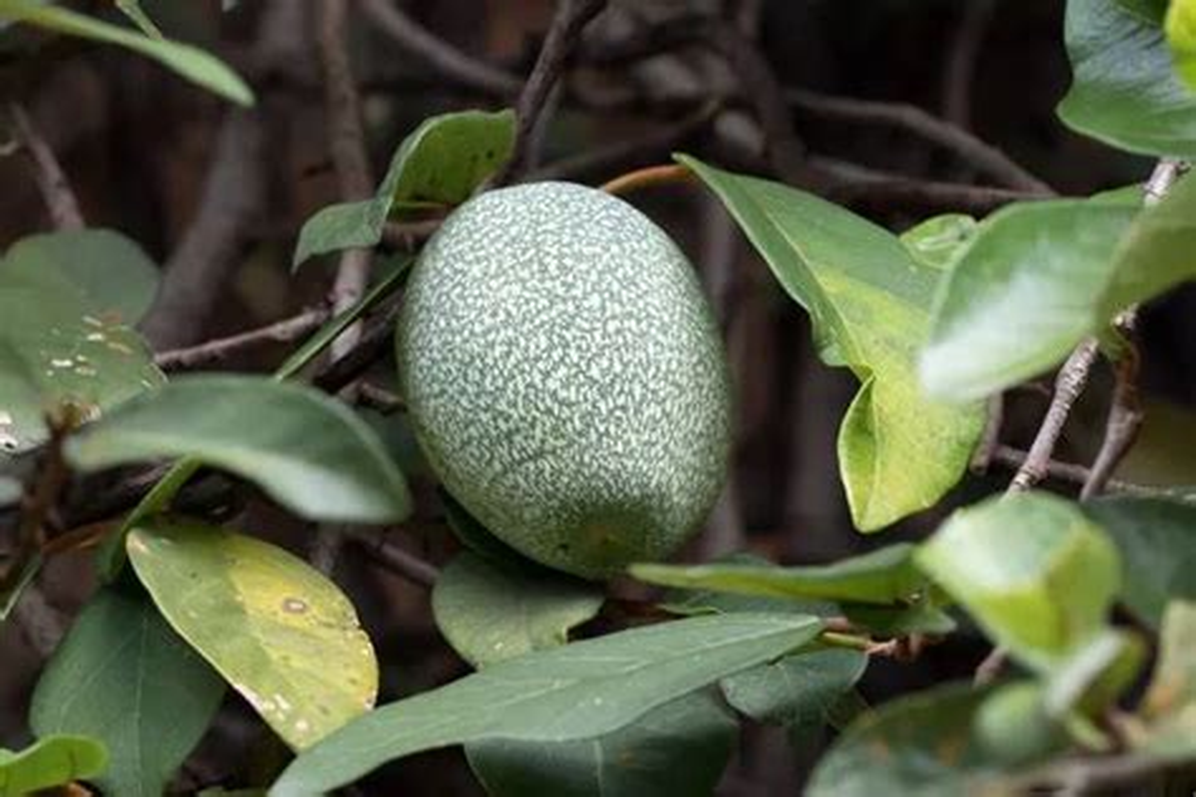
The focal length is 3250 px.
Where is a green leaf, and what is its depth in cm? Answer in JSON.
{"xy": [861, 339], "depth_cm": 51.4}
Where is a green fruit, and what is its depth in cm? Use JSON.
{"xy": [568, 379], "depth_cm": 50.9}
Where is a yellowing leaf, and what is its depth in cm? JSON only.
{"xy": [261, 624], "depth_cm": 50.6}
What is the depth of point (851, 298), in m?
0.523
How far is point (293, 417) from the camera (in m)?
0.394
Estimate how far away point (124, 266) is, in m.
0.644
